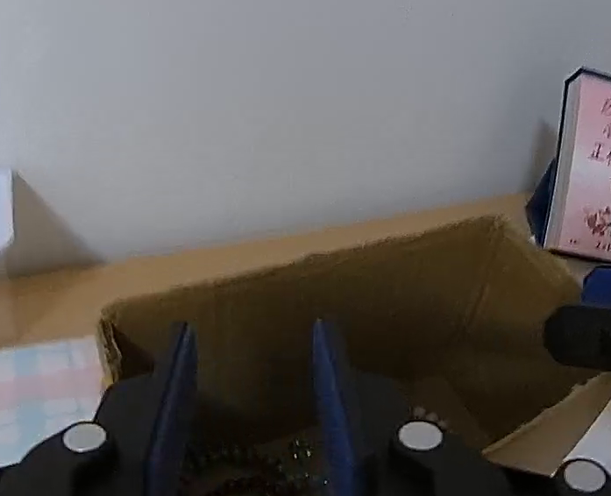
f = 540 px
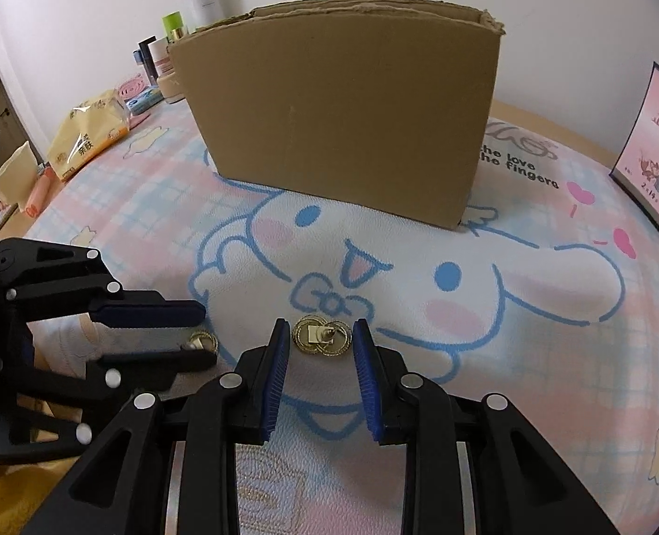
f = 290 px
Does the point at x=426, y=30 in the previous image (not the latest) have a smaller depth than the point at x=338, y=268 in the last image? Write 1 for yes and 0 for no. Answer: 0
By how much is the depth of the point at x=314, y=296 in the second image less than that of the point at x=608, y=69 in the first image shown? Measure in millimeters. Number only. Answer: 382
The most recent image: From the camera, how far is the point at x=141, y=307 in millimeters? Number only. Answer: 114
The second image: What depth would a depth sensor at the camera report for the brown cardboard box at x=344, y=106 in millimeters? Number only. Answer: 118
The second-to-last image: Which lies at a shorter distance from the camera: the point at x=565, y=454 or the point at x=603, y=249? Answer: point at x=565, y=454
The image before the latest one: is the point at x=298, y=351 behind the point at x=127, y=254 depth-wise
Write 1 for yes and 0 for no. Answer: 0
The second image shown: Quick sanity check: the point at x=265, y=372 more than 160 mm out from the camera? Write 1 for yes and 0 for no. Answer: 0
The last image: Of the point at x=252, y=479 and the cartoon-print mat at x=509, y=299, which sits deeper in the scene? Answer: cartoon-print mat at x=509, y=299
